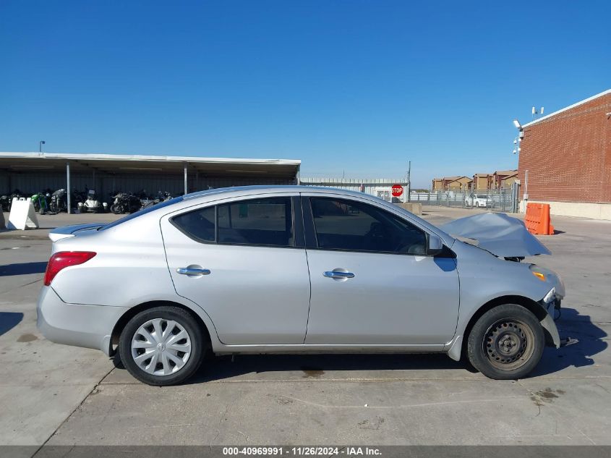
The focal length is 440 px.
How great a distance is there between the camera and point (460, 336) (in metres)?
3.89

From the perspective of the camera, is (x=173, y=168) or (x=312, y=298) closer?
(x=312, y=298)

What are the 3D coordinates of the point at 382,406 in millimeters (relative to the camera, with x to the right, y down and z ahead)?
(614, 1412, 3510)

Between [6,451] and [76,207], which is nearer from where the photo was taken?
[6,451]

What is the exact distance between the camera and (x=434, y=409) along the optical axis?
3.48 metres

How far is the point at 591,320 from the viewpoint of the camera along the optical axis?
593cm

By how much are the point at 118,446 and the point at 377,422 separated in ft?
5.95

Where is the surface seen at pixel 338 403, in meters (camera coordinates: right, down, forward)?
(0.27, 1.40, 3.55)

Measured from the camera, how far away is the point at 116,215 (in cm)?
2662

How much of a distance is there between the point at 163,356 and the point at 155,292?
0.55 m

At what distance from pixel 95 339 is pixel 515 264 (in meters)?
3.72

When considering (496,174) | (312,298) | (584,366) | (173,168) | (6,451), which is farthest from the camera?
(496,174)

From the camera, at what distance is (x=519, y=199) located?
3862 cm

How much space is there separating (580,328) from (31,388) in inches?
239

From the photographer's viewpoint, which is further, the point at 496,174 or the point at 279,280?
the point at 496,174

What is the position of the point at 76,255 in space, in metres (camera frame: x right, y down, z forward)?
(-1.90, 0.22, 3.67)

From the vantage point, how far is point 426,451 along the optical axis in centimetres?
292

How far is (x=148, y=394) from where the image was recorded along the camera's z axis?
366cm

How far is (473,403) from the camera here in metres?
3.58

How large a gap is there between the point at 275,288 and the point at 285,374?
0.95m

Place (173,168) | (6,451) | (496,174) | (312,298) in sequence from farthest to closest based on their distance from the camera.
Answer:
(496,174) → (173,168) → (312,298) → (6,451)

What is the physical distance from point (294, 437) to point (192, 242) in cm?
174

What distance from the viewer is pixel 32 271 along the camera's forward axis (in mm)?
8844
